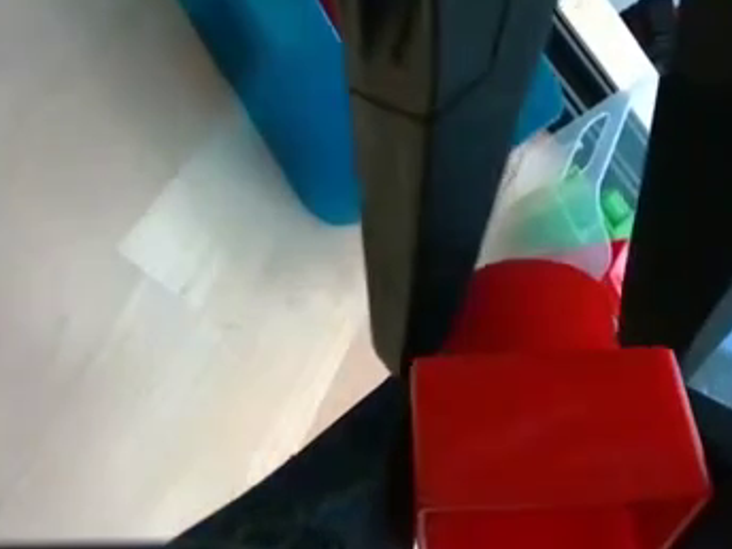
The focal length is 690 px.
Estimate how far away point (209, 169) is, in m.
0.264
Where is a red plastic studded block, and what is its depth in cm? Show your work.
Pixel: (558, 450)
Edges: (416, 457), (696, 440)
Size in the image = sqrt((696 - 416)**2 + (457 - 440)**2) = 281 px
Real size ~ 3.1 cm
Distance = focal length * real size / size in the image = 690 * 3.1 / 281 = 7.6 cm
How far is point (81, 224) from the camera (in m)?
0.225
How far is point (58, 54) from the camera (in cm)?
23.4
